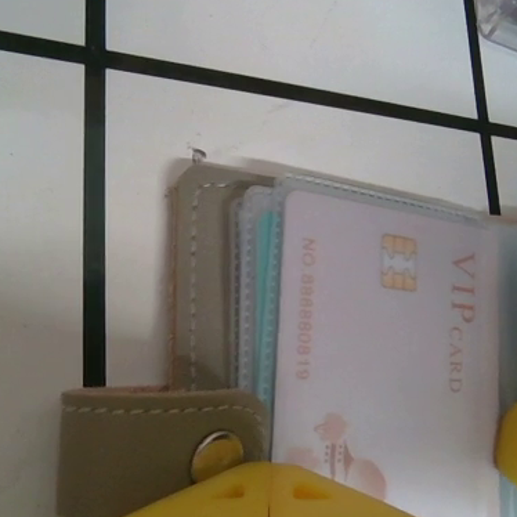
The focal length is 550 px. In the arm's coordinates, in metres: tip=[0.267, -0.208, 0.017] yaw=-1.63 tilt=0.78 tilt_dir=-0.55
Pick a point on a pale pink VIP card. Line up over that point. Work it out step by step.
Pale pink VIP card: at (384, 405)
Going straight down, the gripper lands at: (247, 483)
Offset right in the picture ≈ 0.024 m
Offset up in the picture ≈ 0.014 m
Picture right, in the arm's axes = (cos(yaw), sin(yaw)) = (cos(-1.63), sin(-1.63)) = (-0.059, -0.998)
Picture up, in the arm's axes = (-sin(yaw), cos(yaw)) = (0.998, -0.059)
Move = offset right × picture right + offset up × picture up = 0.024 × (-0.059, -0.998) + 0.014 × (0.998, -0.059) = (0.013, -0.025) m
Goal = tip + move = (0.267, -0.208) + (0.013, -0.025) = (0.280, -0.233) m
Length of the move = √(0.013² + (-0.025)²) = 0.028 m
Lined up to begin with (within 0.02 m)? 0.028 ≥ 0.02, so no
